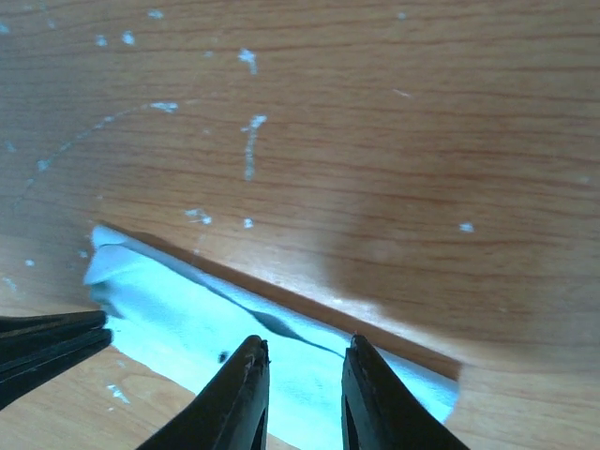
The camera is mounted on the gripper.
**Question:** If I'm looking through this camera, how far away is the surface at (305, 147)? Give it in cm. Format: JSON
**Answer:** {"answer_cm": 10.4}

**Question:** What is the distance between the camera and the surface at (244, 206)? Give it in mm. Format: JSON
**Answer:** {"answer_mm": 118}

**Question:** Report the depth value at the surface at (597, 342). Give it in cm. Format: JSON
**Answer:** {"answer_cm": 8.8}

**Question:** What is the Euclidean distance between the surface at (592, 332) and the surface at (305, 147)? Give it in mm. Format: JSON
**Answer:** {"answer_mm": 86}

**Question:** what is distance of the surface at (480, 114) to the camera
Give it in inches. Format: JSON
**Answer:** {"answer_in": 3.3}

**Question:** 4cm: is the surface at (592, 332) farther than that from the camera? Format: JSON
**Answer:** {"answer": true}

